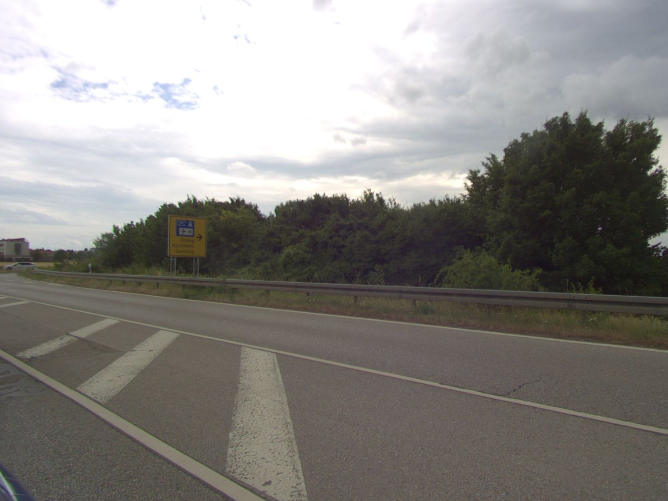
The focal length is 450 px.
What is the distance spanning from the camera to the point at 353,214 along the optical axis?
31167 mm

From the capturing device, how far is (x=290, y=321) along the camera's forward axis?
35.0ft

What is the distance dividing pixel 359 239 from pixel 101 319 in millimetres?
14840

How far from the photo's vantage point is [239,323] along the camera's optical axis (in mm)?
10556

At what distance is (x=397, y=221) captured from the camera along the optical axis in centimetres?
2448

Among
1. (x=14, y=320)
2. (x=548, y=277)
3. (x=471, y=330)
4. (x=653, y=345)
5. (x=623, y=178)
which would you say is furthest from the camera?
(x=623, y=178)

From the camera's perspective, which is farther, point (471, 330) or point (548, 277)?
point (548, 277)

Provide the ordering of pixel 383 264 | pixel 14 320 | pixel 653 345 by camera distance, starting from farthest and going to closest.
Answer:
pixel 383 264 → pixel 14 320 → pixel 653 345

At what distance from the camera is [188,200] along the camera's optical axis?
132 ft

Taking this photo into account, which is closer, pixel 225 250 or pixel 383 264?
pixel 383 264

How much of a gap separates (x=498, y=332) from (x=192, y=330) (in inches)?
249

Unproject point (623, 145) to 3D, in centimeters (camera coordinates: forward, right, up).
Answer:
(1848, 1232, 434)

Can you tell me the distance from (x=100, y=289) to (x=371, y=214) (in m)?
16.0

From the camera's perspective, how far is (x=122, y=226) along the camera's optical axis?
44.9m

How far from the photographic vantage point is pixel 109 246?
4602 cm

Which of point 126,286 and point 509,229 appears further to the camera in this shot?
point 126,286

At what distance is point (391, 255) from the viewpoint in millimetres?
23462

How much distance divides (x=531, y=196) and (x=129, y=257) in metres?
38.0

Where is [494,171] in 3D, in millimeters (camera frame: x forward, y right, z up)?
(25294, 9252, 4390)

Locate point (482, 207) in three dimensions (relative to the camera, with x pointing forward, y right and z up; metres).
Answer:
(24.46, 8.26, 2.34)

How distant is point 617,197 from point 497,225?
492 centimetres

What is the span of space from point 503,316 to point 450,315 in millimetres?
1118

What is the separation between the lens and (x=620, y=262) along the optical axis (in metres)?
16.4
